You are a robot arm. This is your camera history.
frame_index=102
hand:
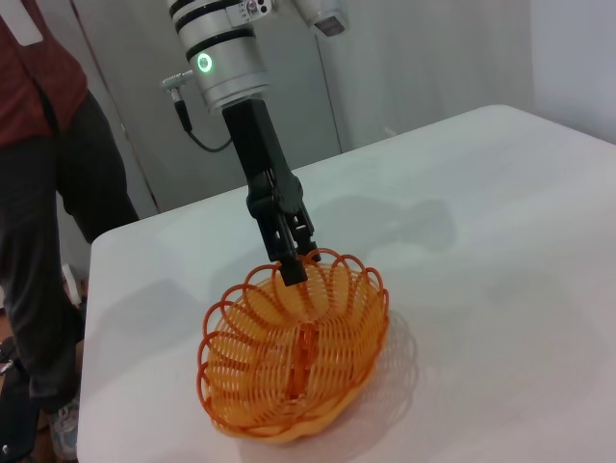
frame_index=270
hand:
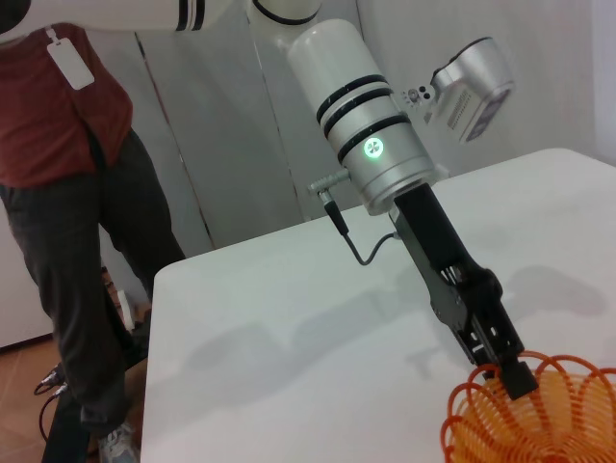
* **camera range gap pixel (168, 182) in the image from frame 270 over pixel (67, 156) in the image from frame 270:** 90.9 cm
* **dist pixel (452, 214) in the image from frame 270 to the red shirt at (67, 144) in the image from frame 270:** 84.3 cm
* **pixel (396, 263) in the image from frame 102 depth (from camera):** 56.8 cm
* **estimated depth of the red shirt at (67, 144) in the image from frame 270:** 121.5 cm
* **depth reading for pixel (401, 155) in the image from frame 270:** 40.2 cm
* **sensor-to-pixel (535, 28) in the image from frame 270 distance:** 98.7 cm
